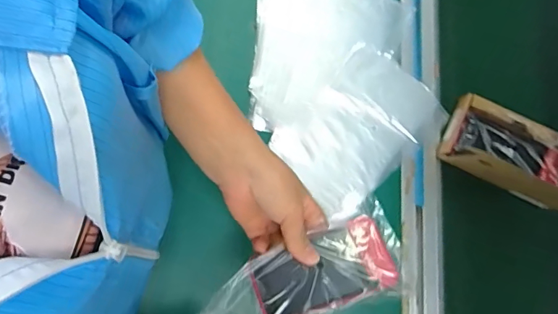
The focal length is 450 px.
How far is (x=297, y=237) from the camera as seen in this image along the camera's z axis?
1.307 ft

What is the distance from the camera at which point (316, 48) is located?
0.551 metres

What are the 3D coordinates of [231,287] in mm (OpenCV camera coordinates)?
(-44, 118, 415)

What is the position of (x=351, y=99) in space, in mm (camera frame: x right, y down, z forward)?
(84, -68, 550)

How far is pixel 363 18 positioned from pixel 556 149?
0.262 m

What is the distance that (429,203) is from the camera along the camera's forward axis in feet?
1.858

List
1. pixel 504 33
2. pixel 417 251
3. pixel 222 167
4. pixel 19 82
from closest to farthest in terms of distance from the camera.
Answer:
pixel 19 82 < pixel 222 167 < pixel 417 251 < pixel 504 33

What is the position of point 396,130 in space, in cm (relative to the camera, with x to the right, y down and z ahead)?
(13.5, -3.2, 54.9)

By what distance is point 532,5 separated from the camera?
0.700 meters

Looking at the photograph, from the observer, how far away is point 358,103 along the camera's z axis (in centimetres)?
55.0

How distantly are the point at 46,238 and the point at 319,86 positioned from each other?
1.298ft

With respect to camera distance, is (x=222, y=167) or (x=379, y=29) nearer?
(x=222, y=167)

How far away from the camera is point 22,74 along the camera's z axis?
166mm

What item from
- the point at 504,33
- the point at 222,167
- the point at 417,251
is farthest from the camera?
the point at 504,33

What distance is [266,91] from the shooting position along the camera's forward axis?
538 millimetres

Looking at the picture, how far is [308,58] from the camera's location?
54.8 cm

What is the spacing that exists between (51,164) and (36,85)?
3.3 cm

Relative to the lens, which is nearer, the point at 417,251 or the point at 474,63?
the point at 417,251

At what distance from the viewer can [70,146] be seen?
17.7cm

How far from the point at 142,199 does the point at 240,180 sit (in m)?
0.092

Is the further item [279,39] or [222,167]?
[279,39]

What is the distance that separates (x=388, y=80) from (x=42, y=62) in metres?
0.450

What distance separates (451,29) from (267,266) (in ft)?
1.662
